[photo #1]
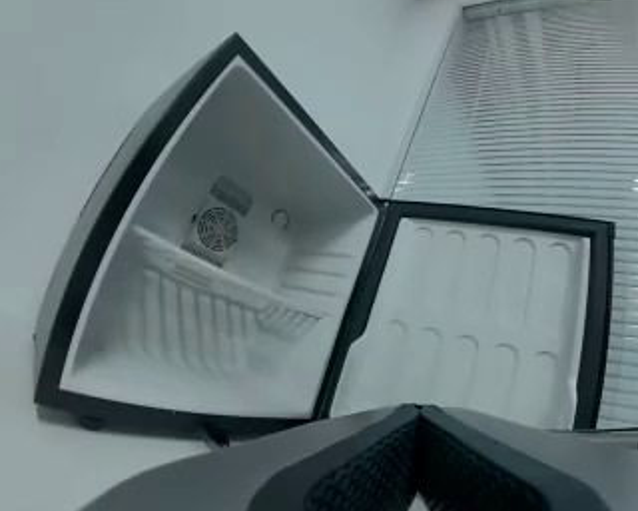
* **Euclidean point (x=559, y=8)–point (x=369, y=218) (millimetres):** 1158
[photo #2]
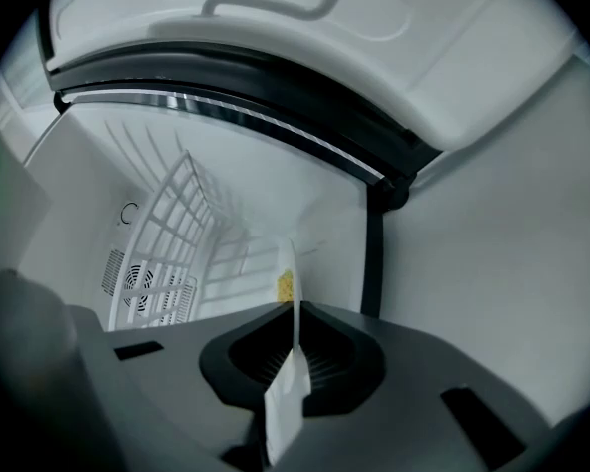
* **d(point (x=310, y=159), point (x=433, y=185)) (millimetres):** 117
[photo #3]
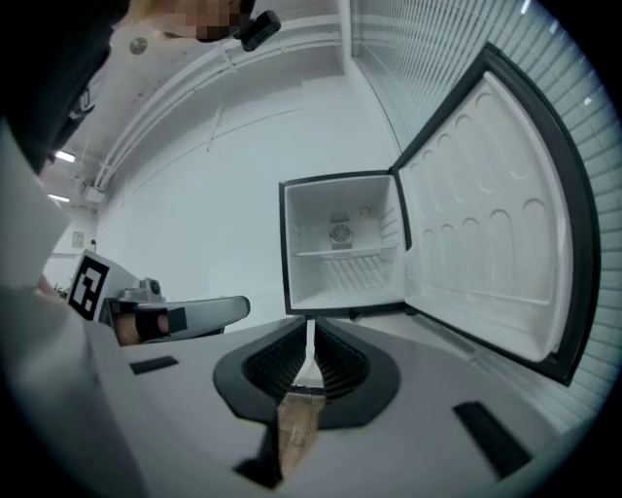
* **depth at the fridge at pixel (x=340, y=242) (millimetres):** 647
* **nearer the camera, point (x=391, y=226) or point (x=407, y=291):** point (x=407, y=291)
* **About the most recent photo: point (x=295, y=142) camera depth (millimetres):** 892
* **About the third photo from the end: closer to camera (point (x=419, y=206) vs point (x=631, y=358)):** point (x=631, y=358)
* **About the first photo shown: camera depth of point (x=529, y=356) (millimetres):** 346
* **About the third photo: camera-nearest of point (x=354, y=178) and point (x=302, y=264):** point (x=354, y=178)
